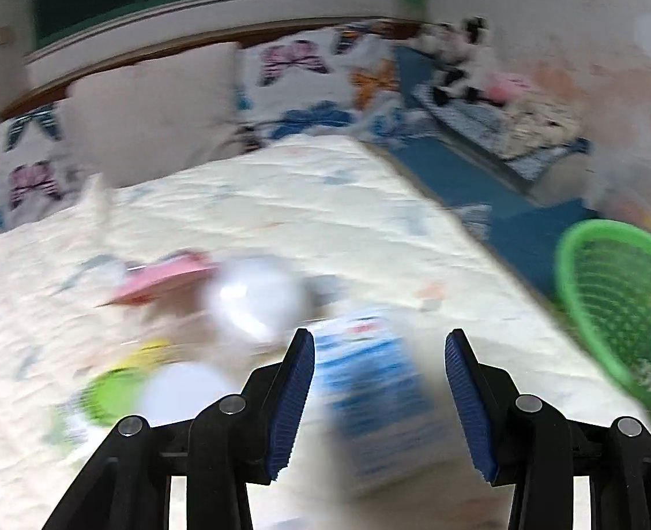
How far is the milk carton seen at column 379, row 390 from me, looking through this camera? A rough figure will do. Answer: Somewhere near 0.19 meters.
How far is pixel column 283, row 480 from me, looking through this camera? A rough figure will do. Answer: Somewhere near 0.19 meters.
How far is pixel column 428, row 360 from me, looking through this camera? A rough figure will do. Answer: Somewhere near 0.24 meters.
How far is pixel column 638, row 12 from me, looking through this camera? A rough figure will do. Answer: Somewhere near 0.47 meters.
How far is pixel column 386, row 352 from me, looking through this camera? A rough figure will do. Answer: Somewhere near 0.20 meters.
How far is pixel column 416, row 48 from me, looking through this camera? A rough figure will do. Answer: Somewhere near 1.15 meters.
